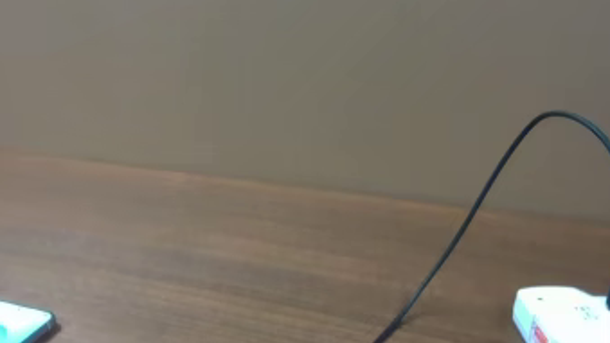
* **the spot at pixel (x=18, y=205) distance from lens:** 62.6 centimetres
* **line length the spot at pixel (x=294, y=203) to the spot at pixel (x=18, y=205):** 30.5 centimetres
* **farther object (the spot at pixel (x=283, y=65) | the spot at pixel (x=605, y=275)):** the spot at pixel (x=283, y=65)
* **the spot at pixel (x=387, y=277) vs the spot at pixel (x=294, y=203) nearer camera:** the spot at pixel (x=387, y=277)
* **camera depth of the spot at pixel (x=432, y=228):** 57.0 centimetres
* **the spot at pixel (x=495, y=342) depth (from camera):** 40.8 centimetres
